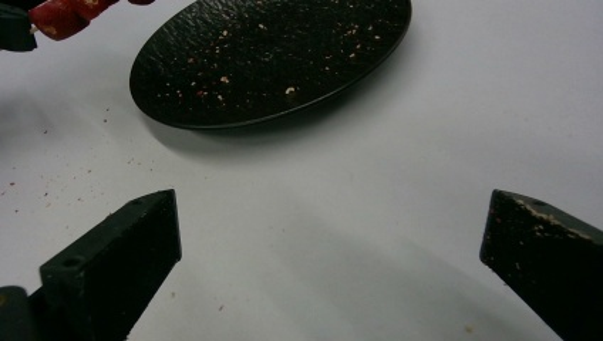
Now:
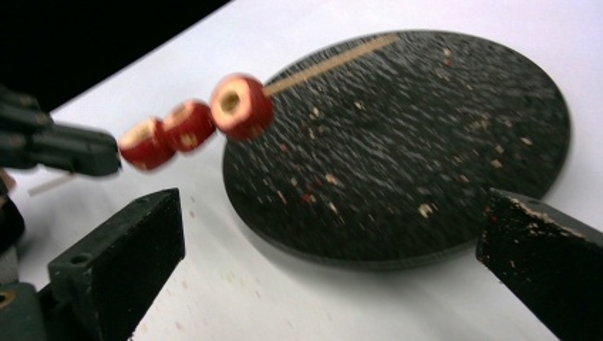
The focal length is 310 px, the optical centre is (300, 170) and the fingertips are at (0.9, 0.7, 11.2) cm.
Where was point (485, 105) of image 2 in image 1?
[359, 19]
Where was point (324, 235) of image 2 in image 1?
[206, 113]
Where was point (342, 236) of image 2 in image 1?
[219, 113]
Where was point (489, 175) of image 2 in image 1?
[345, 64]
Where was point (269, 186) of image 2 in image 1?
[170, 87]
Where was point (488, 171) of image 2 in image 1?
[345, 61]
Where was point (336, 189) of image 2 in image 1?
[226, 86]
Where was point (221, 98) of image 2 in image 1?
out of view
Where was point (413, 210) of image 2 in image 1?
[281, 93]
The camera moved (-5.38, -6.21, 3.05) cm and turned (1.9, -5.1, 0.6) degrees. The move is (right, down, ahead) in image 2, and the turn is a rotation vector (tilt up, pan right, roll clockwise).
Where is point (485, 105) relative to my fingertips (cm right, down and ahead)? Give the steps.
Same point in image 1: (359, 19)
Lens distortion: small
Without the rotation = (359, 19) rotated by (-1.9, 5.1, -0.6) degrees = (385, 28)
Parallax in x = 385 - 485 = -100 px
Pixels from centre = 385 - 300 = 85 px
Depth = (focal length * move right - pixels from centre * move ahead) / parallax = (310 * (-5.38) - 85 * 3.05) / (-100) = (-1667.8 - 259.25) / (-100) = -1927.05 / (-100) = 19.3 cm
Right of the camera = (x - centre x) * depth / focal length = (485 - 300) * 19.3 / 310 = 11.5 cm
Down from the camera = (y - centre y) * depth / focal length = (105 - 170) * 19.3 / 310 = -4.0 cm
Offset = (right, down, depth) - fingertips = (11.5, -4.0, 19.3) - (0.9, 0.7, 11.2) = (10.6, -4.7, 8.1) cm
Between the fingers? no
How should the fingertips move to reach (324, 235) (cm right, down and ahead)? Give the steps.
Same point in image 1: (206, 113)
Lens distortion: small
Without the rotation = (206, 113) rotated by (-1.9, 5.1, -0.6) degrees = (235, 126)
Parallax in y = 126 - 235 = -109 px
Pixels from centre = 126 - 170 = -44 px
Depth = (focal length * move down - pixels from centre * move ahead) / parallax = (310 * (-6.21) - (-44) * 3.05) / (-109) = (-1925.1 - (-134.2)) / (-109) = -1790.9 / (-109) = 16.4 cm
Right of the camera = (x - centre x) * depth / focal length = (324 - 300) * 16.4 / 310 = 1.3 cm
Down from the camera = (y - centre y) * depth / focal length = (235 - 170) * 16.4 / 310 = 3.4 cm
Offset = (right, down, depth) - fingertips = (1.3, 3.4, 16.4) - (0.9, 0.7, 11.2) = (0.4, 2.7, 5.2) cm
Between the fingers? no
